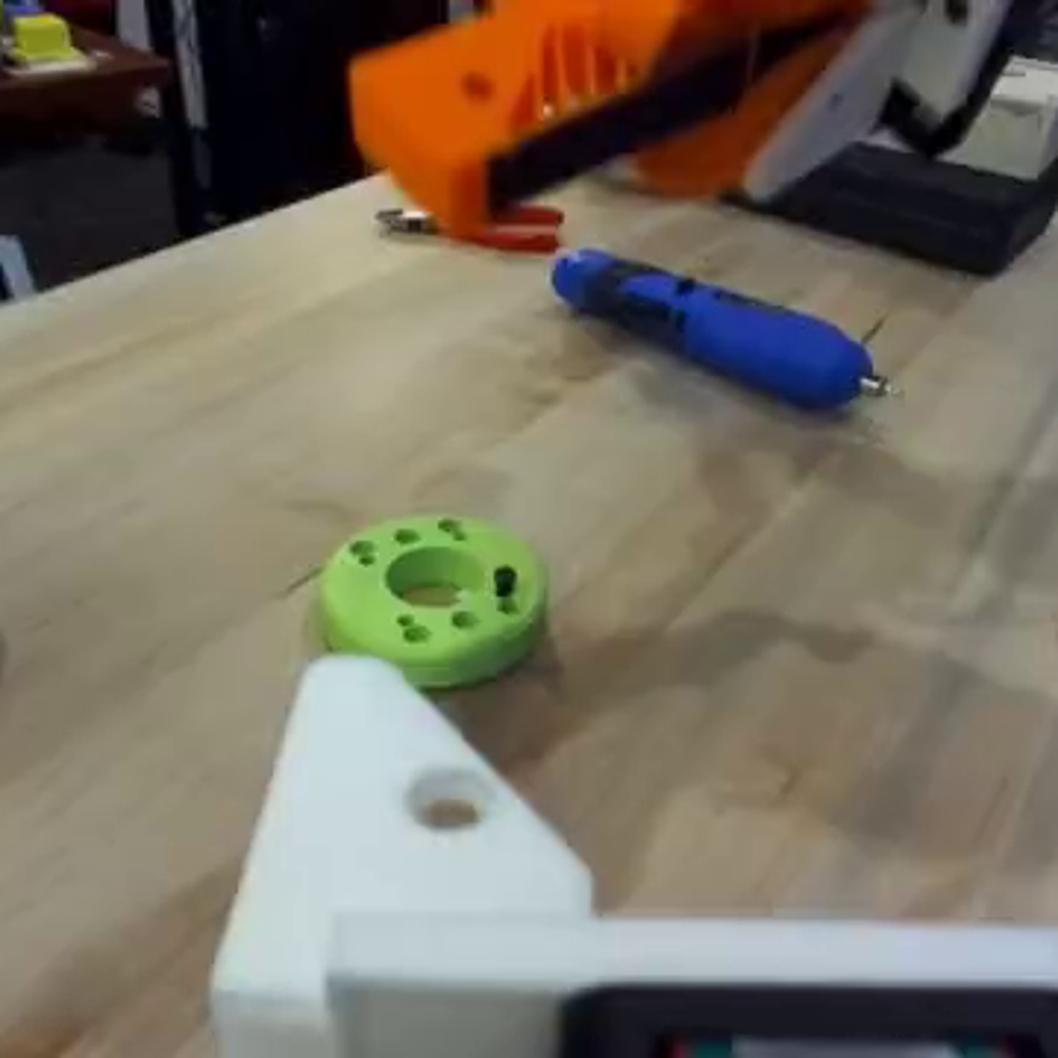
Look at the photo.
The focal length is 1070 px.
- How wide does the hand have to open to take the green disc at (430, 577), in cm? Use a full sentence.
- The green disc at (430, 577) measures 8.5 cm across.
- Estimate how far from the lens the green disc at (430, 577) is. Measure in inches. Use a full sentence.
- The depth of the green disc at (430, 577) is 17.3 in.
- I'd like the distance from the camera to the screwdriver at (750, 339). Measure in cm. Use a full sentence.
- The screwdriver at (750, 339) is at a depth of 58.4 cm.
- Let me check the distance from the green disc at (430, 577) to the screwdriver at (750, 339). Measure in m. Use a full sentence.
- The distance of the green disc at (430, 577) from the screwdriver at (750, 339) is about 0.246 m.
